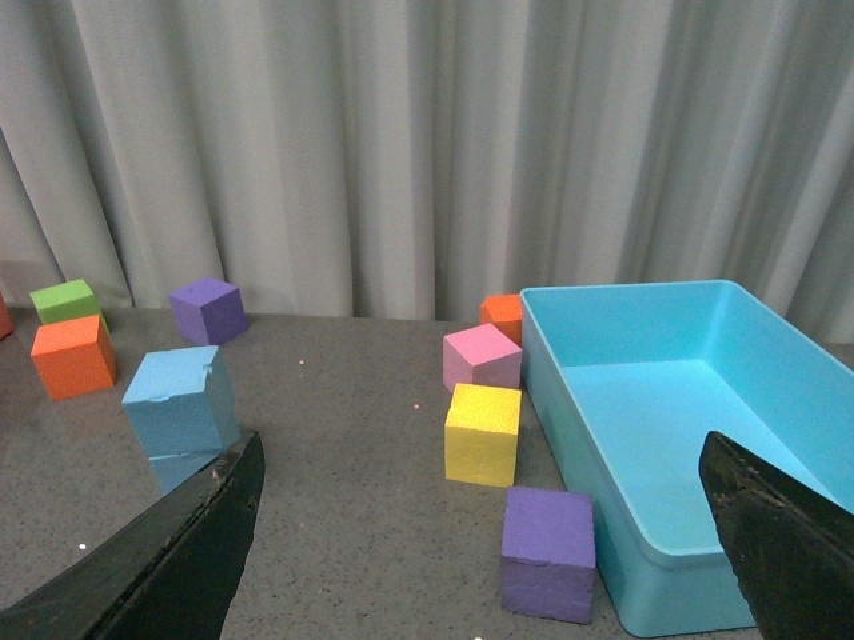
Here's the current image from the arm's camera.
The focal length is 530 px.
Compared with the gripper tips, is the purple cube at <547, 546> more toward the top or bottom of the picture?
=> bottom
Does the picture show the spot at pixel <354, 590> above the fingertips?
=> no
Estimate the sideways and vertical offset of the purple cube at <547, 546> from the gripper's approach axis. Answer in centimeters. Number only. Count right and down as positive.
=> (6.7, 21.6)
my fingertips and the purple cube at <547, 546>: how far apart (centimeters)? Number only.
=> 26.8
